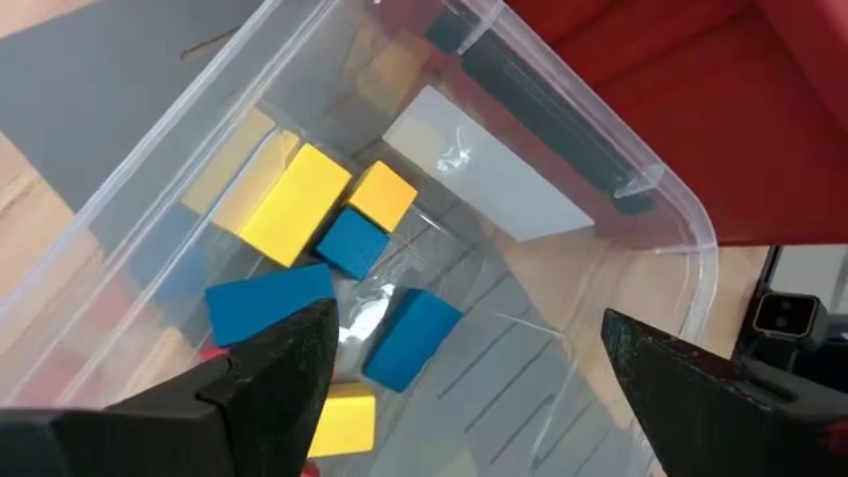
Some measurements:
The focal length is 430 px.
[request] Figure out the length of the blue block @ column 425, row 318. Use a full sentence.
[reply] Based on the photo, the length of the blue block @ column 425, row 318 is estimated at 6.5 cm.
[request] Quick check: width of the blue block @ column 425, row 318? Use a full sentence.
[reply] The breadth of the blue block @ column 425, row 318 is about 3.6 cm.
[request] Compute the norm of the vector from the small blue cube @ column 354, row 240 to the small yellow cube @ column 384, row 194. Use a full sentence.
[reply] Measured in 3D, the distance from the small blue cube @ column 354, row 240 to the small yellow cube @ column 384, row 194 is 3.4 cm.
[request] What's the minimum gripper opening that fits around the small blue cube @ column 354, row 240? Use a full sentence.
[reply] From the image, the width of the small blue cube @ column 354, row 240 is estimated at 3.2 cm.
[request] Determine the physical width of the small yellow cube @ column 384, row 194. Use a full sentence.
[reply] To fit around the small yellow cube @ column 384, row 194, the fingers should spread 3.2 cm.
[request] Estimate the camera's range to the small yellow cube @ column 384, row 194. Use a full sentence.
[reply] The small yellow cube @ column 384, row 194 has a depth from the camera of 25.7 cm.
